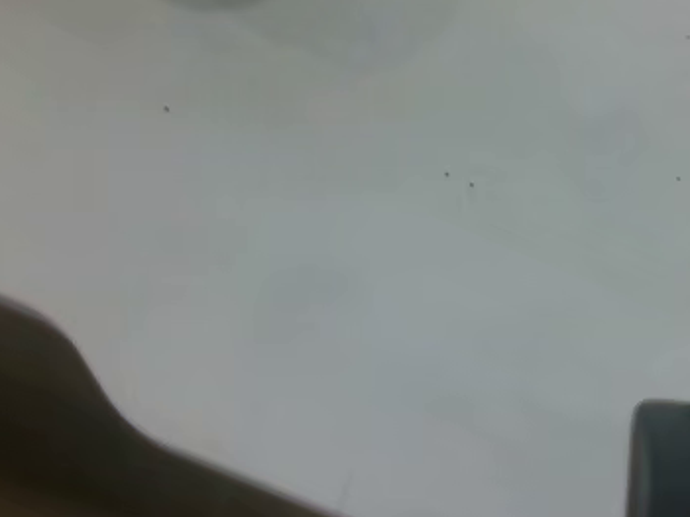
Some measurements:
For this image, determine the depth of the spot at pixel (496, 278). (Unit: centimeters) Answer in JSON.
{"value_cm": 43.3}
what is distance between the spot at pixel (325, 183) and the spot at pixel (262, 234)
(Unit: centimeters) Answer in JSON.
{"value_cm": 3.0}
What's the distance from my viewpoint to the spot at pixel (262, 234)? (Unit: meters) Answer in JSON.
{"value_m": 0.436}
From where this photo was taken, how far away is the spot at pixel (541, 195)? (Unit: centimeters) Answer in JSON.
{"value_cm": 44.3}
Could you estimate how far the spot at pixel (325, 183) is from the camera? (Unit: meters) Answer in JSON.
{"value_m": 0.443}
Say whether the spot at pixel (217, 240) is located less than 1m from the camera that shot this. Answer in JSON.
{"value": true}
